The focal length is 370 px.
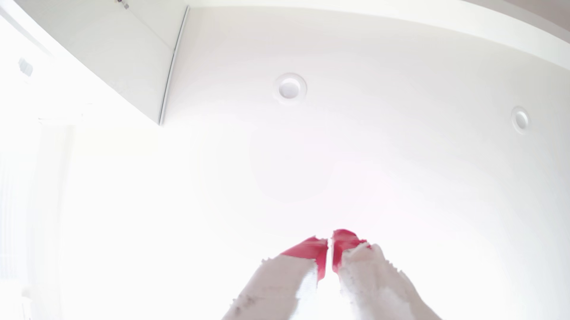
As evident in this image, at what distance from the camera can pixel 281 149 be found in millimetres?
855

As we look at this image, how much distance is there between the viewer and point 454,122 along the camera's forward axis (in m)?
0.85

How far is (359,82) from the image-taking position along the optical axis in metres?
0.88

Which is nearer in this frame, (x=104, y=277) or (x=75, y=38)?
(x=75, y=38)

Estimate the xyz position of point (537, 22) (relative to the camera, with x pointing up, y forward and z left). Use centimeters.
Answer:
(44.9, 79.2, -73.2)

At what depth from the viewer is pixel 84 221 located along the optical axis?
2.761 feet

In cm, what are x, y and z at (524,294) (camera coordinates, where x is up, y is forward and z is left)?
(-35.7, 76.8, -62.9)

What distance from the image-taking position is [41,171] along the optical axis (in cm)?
81.4

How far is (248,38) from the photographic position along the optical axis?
910mm

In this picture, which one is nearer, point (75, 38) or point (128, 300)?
point (75, 38)

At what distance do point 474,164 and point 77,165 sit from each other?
1.08m

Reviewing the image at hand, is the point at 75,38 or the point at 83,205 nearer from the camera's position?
the point at 75,38

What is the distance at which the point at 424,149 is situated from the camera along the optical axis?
844 millimetres

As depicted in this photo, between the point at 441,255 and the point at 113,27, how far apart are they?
0.89 meters

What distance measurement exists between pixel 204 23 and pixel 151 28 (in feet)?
0.74

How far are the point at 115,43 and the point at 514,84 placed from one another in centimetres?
103.2

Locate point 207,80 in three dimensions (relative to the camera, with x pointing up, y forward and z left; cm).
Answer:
(22.2, 89.2, 23.5)

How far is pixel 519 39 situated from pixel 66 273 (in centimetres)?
153.8

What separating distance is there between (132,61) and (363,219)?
625mm

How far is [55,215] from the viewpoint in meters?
0.84

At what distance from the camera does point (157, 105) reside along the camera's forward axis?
0.81 metres
